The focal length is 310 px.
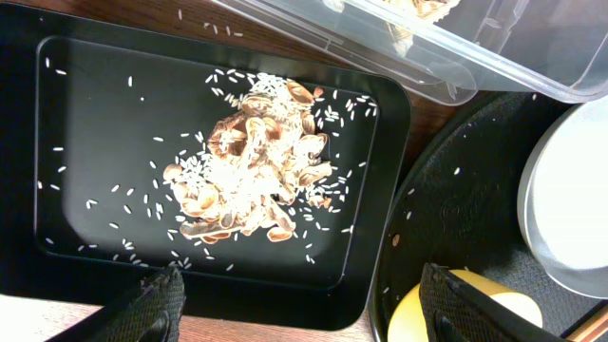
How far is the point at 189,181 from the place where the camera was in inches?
9.25

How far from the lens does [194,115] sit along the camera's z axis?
22.7 centimetres

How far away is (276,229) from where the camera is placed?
9.75 inches

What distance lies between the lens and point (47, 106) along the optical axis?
21.8 centimetres

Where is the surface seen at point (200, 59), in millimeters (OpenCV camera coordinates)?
(-73, -79, 217)

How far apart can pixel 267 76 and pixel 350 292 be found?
181mm

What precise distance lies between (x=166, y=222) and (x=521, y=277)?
31.2 centimetres

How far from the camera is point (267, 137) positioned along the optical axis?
223 mm

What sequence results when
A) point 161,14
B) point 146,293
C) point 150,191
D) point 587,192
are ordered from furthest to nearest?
point 587,192
point 150,191
point 161,14
point 146,293

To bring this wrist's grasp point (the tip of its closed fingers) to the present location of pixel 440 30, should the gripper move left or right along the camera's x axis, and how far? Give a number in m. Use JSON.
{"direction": "right", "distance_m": 0.059}

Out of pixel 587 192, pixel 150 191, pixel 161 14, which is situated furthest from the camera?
pixel 587 192

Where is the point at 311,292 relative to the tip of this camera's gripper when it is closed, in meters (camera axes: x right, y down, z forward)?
(0.006, 0.069, 0.168)

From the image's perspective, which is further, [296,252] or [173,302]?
[296,252]

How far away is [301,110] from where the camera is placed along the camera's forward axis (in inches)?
9.09

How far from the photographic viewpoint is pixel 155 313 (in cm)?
7.7

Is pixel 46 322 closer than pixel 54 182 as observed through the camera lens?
No

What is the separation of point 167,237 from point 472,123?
0.847 ft

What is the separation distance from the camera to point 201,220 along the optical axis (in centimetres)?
24.0

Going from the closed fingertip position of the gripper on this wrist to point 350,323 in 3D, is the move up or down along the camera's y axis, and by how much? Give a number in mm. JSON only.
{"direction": "down", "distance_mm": 79}

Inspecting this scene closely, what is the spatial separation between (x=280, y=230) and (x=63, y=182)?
0.168 meters

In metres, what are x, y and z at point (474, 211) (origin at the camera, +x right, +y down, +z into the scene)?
(0.144, 0.033, 0.260)

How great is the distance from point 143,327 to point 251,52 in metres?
0.163

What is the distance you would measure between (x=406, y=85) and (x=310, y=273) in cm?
16.9

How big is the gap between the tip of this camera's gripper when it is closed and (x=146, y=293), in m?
0.043

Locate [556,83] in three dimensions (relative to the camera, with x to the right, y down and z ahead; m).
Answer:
(0.113, -0.040, 0.137)

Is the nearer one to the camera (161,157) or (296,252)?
(161,157)

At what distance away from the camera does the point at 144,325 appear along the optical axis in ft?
0.238
